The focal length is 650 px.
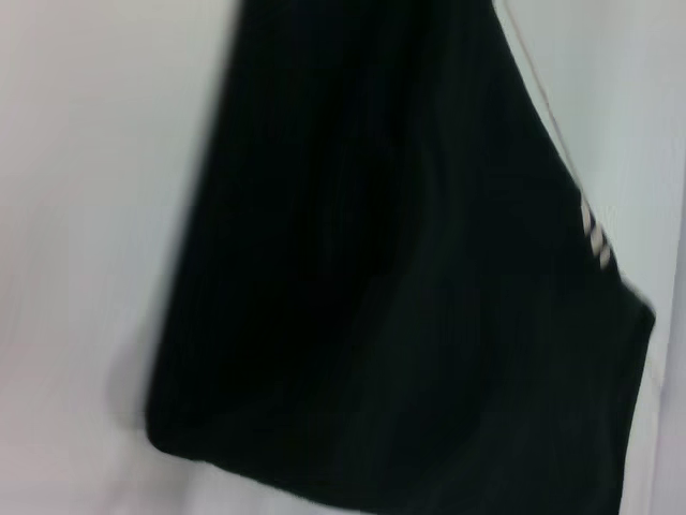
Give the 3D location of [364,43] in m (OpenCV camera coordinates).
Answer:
(0.011, -0.081, 0.245)

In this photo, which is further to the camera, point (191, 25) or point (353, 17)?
point (353, 17)

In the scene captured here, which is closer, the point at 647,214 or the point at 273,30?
the point at 273,30

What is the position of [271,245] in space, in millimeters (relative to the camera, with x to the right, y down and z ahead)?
(-20, -5, 207)

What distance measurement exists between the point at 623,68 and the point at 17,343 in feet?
2.183

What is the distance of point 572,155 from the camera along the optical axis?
0.510 m

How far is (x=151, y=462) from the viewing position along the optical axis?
0.573 feet

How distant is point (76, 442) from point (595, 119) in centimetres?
52.5

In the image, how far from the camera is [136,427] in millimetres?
171

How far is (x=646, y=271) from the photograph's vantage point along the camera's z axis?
77.1 centimetres

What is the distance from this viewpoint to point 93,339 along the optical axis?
160 mm

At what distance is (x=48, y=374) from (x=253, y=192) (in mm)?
81

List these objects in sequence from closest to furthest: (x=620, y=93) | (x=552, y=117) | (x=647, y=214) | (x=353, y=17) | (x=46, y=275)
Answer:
1. (x=46, y=275)
2. (x=353, y=17)
3. (x=552, y=117)
4. (x=620, y=93)
5. (x=647, y=214)

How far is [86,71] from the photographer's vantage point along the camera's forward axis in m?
0.159

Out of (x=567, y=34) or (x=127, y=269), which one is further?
(x=567, y=34)

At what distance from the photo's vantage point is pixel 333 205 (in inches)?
8.80

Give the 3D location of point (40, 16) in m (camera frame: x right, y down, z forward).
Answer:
(-0.067, -0.056, 0.150)

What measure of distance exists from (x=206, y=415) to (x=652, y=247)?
0.742 meters

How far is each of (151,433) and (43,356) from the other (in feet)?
0.128

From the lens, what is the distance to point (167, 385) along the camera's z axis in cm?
17.8

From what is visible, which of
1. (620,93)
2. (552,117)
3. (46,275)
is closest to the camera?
(46,275)

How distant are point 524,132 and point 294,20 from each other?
0.757 feet

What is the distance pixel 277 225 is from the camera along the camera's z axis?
0.688 ft
